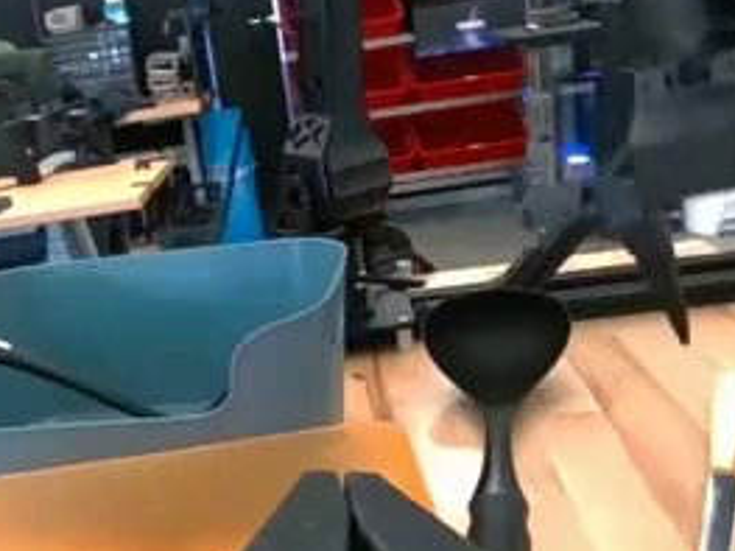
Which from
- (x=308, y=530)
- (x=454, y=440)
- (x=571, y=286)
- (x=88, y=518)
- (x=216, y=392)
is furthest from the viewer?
(x=571, y=286)

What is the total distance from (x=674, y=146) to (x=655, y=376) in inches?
8.97

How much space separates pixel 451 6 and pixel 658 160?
11.384 feet

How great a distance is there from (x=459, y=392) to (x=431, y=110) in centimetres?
328.3

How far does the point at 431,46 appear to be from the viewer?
3.768 m

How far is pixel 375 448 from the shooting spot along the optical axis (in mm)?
433

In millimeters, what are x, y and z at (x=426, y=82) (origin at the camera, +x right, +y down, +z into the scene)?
(222, -770, 3804)

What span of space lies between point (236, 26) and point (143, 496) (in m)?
3.656

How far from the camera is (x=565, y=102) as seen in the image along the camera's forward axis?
379.5cm

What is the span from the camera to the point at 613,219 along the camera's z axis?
0.498 m

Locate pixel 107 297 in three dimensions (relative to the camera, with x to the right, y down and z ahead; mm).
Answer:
(-180, 15, 611)

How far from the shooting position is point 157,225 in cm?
234.5

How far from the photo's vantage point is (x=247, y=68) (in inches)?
153.87

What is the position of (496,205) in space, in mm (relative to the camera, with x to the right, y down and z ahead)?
(512, -277, 3843)

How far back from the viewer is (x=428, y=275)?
2.840 ft

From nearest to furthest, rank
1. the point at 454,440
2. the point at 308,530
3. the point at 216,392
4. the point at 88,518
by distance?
the point at 308,530
the point at 88,518
the point at 454,440
the point at 216,392

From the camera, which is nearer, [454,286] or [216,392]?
[216,392]

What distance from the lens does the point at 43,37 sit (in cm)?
381.4

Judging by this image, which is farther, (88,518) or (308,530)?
(88,518)

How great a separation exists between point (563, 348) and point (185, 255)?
0.258 m

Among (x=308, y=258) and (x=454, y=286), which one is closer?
(x=308, y=258)

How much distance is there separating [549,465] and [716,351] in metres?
0.198

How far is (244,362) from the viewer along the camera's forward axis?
0.438 metres
